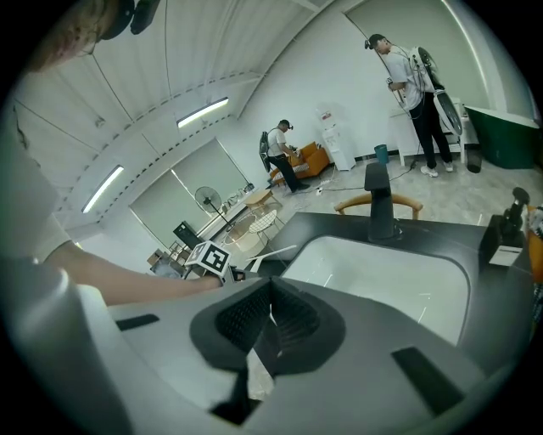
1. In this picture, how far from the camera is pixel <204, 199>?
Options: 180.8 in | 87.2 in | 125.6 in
125.6 in
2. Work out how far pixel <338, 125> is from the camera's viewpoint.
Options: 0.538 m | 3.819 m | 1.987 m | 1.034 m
1.987 m
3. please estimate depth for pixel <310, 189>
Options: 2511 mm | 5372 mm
2511 mm
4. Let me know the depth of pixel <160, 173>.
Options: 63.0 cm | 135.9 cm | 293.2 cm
293.2 cm
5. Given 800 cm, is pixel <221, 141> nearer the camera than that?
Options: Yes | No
Yes
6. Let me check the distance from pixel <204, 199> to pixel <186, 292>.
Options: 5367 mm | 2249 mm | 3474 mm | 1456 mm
3474 mm
